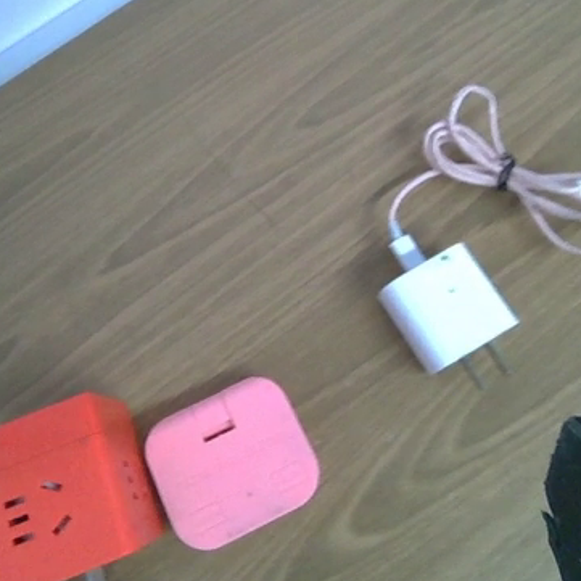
1. What's the forward offset of the red adapter from the fingertips along the tool axis in centimetres? Round it.
9 centimeters ahead.
2. How much should the claw move across and up or down to aim at the red adapter in centimetres? Round it.
7 centimeters to the left and 11 centimeters down in the gripper's own frame.
3. How much does the wrist need to advance for the fingertips to be even with the plug located at (448, 309) in centimetres? Round it.
15 centimeters along the approach axis.
